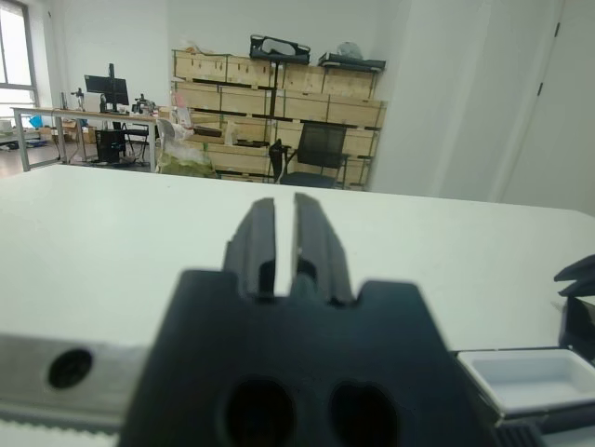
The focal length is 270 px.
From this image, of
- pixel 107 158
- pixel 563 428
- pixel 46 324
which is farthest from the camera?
pixel 107 158

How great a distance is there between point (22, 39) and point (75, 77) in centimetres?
102.7

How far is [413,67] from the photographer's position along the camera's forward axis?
229.4cm

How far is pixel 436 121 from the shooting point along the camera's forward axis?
238.4 centimetres

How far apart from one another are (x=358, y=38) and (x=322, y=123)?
0.935 m

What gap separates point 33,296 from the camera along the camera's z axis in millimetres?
225

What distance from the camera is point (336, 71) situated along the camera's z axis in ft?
8.087

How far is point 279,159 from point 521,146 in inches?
79.51

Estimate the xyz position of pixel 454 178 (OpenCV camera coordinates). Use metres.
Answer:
(1.559, -0.416, 2.466)

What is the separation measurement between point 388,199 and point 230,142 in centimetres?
210.6

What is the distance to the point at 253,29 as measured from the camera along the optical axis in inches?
98.60

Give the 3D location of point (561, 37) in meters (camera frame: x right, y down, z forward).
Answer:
(2.117, -1.411, 1.942)

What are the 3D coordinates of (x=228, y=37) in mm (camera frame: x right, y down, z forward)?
(-486, -1722, 2523)

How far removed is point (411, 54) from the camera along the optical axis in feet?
7.436

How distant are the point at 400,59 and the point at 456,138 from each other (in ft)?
2.701

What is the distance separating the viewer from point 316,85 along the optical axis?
2486 mm

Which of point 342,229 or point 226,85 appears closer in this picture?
point 342,229

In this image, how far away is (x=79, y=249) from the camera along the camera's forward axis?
0.303 m

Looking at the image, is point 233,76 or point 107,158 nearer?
point 233,76

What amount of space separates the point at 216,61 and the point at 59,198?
2.388 m

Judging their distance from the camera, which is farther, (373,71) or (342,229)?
(373,71)

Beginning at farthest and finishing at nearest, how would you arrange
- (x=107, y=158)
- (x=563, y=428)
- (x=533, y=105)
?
(x=107, y=158) → (x=533, y=105) → (x=563, y=428)

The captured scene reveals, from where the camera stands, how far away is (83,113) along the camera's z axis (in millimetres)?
2444
